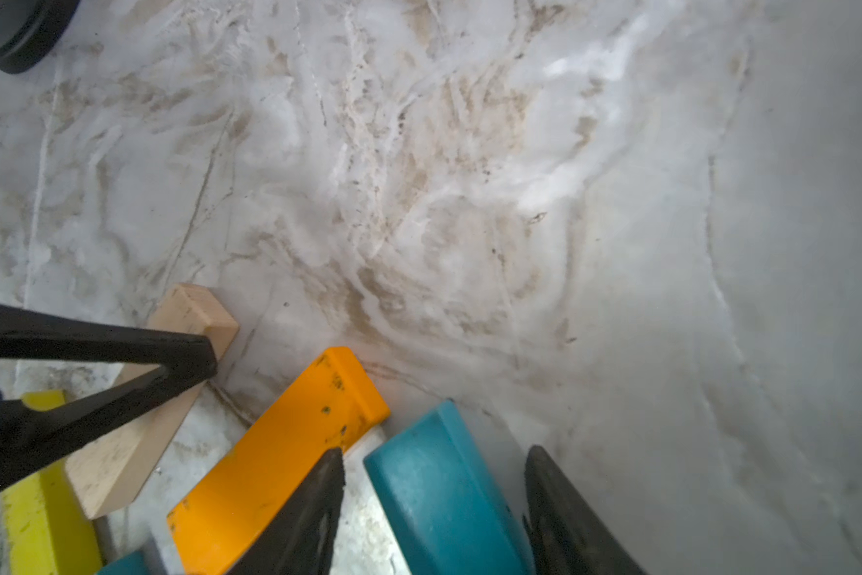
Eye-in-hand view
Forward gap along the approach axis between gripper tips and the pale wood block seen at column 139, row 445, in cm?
Close to 2.4 cm.
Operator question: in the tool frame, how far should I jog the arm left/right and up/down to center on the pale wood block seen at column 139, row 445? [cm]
In the gripper frame, pointing the fingers straight at the pale wood block seen at column 139, row 445 calls for a shift of 11.6 cm to the left and 2.3 cm down.
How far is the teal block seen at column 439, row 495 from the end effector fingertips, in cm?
The fingertips are 0.7 cm from the teal block seen at column 439, row 495.
